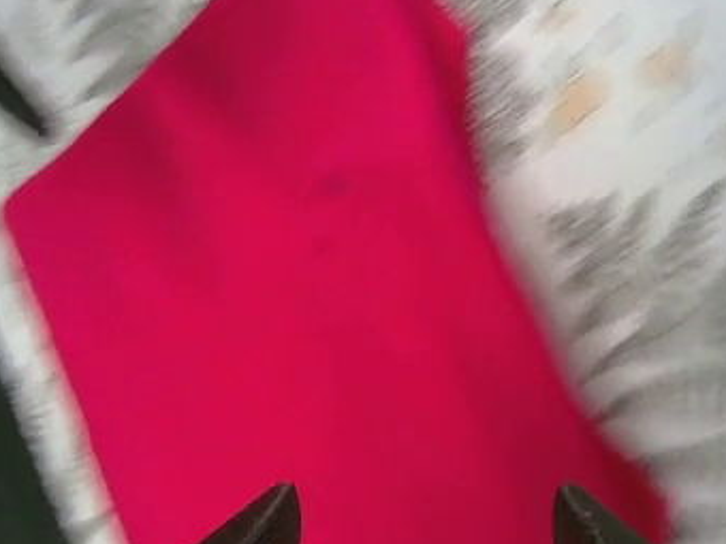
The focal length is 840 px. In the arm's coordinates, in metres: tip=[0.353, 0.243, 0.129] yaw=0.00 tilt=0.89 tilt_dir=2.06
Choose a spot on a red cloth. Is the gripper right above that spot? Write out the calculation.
Red cloth: at (272, 278)
Spot straight below the gripper: (626, 417)
Gap right in the picture ≈ -0.127 m
Gap up in the picture ≈ 0.042 m
Picture right, in the arm's axes = (cos(yaw), sin(yaw)) = (cos(0.00), sin(0.00)) = (1.000, 0.000)
Picture up, in the arm's axes = (-sin(yaw), cos(yaw)) = (0.000, 1.000)
Move = gap right × picture right + gap up × picture up = -0.127 × (1.000, 0.000) + 0.042 × (0.000, 1.000) = (-0.127, 0.042) m
New position = tip + move = (0.353, 0.243) + (-0.127, 0.042) = (0.226, 0.285) m
Distance to move = √((-0.127)² + 0.042²) = 0.134 m
Lined up (within 0.02 m)? 0.134 ≥ 0.02, so no
